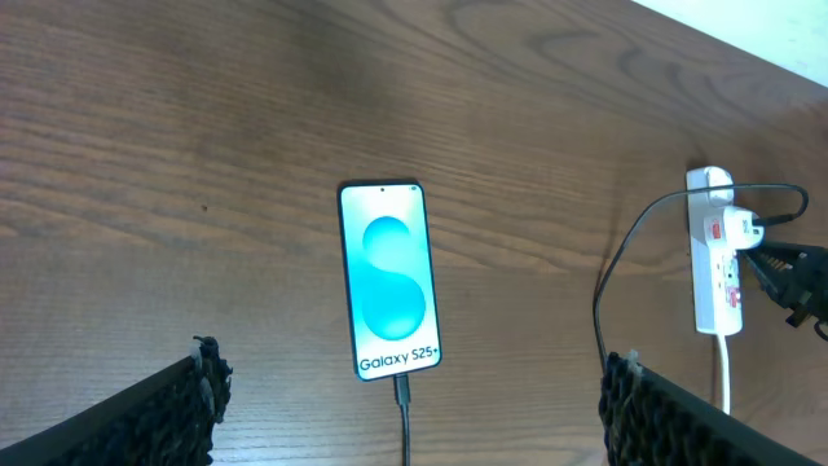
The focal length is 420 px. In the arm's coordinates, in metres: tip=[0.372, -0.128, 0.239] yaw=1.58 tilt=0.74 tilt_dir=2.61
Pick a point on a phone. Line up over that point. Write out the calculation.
Phone: at (383, 225)
Going straight down, the gripper lands at: (275, 324)
Error right in the image ≈ 0.079 m
Error up in the image ≈ 0.080 m
Image right, in the arm's axes = (cos(yaw), sin(yaw)) = (cos(1.58), sin(1.58)) = (-0.009, 1.000)
Image up, in the arm's axes = (-sin(yaw), cos(yaw)) = (-1.000, -0.009)
Move = error right · image right + error up · image up = 0.079 · (-0.009, 1.000) + 0.080 · (-1.000, -0.009) = (-0.081, 0.078) m
New position = tip + move = (0.372, -0.128) + (-0.081, 0.078) = (0.291, -0.050) m
Length of the move = √((-0.081)² + 0.078²) = 0.112 m
Lined up already (within 0.02 m)? 0.112 ≥ 0.02, so no
